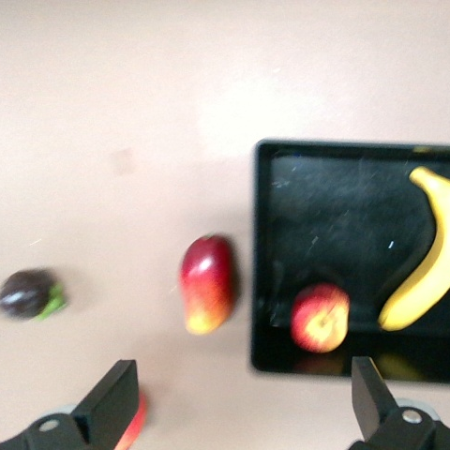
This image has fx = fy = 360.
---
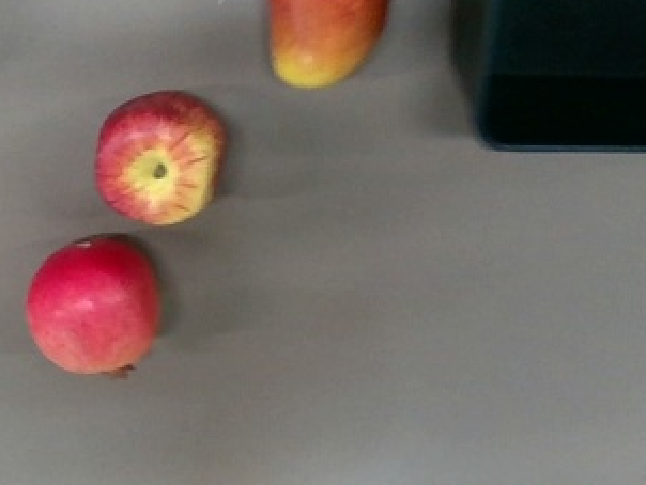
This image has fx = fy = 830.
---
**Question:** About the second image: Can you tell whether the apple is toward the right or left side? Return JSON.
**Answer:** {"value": "left"}

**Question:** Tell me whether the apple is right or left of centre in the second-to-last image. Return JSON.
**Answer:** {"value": "right"}

